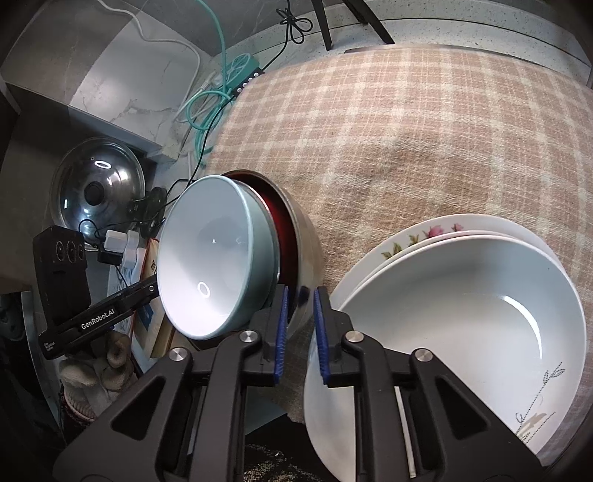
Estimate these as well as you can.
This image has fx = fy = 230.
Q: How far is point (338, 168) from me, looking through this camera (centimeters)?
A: Approx. 19.4 cm
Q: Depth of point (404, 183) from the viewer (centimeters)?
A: Approx. 16.3 cm
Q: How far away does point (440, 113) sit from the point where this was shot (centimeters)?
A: Approx. 15.1 cm
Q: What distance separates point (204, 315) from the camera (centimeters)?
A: Approx. 14.2 cm
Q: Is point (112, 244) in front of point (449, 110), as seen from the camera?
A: No
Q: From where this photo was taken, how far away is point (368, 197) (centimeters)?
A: Approx. 17.8 cm
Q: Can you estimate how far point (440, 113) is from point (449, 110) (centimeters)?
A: Approx. 1.0 cm
